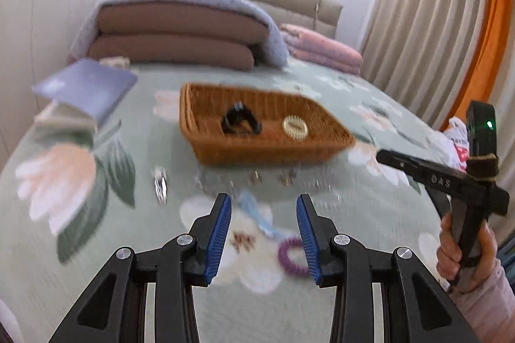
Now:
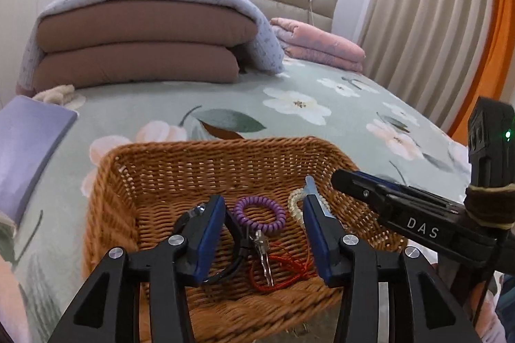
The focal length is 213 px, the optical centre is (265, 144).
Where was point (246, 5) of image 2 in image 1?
[261, 14]
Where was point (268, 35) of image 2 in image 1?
[277, 37]
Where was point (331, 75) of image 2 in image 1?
[329, 74]
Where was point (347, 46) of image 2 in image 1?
[346, 51]
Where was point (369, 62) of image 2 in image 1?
[369, 68]
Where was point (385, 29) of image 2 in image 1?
[384, 38]
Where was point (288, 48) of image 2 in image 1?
[294, 51]
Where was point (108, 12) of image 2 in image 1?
[160, 10]
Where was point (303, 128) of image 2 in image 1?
hidden
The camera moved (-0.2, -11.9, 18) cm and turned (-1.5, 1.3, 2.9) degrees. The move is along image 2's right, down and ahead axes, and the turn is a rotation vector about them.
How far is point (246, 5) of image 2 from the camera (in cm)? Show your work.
Same point in image 1: (261, 14)
Lens distortion: too large to triangulate
Depth: about 48.7 cm
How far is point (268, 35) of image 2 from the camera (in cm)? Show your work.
Same point in image 1: (277, 37)
Lens distortion: too large to triangulate
Depth: about 58.2 cm
